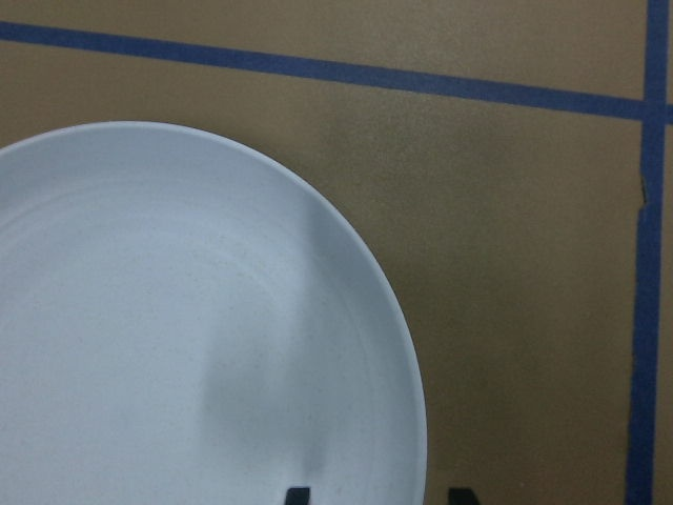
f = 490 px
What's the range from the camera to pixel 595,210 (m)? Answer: The depth is 0.206 m.
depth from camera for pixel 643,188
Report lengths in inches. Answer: Roughly 8.1 in.
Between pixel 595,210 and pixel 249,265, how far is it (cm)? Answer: Around 14.7 cm, point to point.
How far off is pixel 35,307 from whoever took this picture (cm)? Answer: Close to 20.0 cm.
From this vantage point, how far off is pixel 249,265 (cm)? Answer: Close to 19.8 cm.
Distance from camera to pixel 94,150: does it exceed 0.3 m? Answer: no
